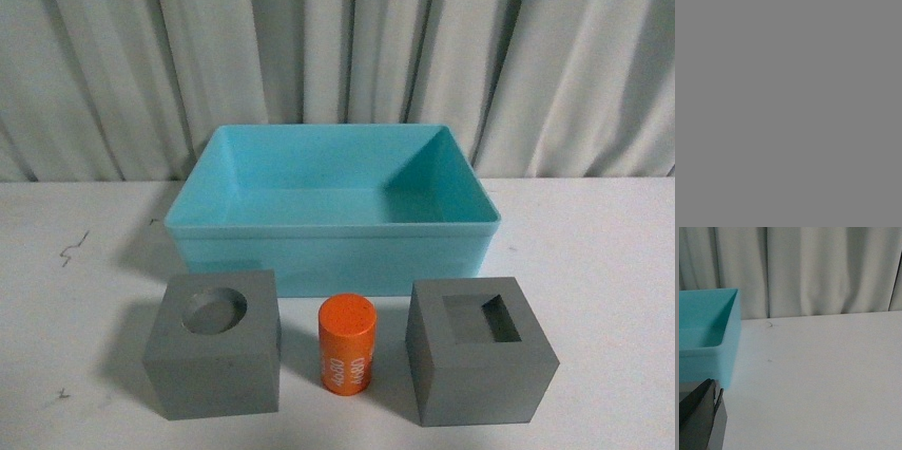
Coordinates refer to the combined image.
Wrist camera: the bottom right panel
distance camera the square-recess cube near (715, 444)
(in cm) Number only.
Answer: 33.6
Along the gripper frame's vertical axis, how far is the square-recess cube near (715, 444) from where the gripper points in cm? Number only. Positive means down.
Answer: +23.7
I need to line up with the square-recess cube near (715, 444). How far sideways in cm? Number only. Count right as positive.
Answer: -10.4
